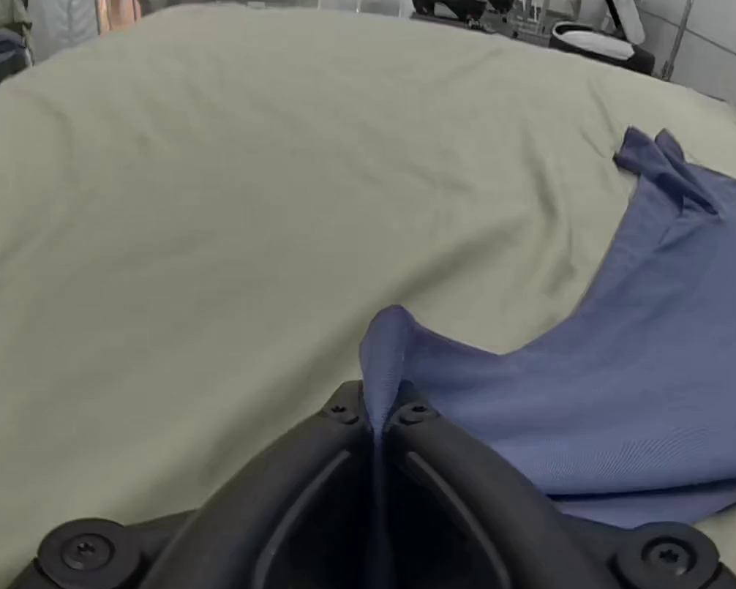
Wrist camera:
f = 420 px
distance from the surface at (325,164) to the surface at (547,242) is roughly 185 millimetres
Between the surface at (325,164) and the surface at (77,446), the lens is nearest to the surface at (77,446).
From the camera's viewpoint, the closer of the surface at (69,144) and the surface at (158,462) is the surface at (158,462).
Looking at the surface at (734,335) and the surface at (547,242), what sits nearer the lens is the surface at (734,335).
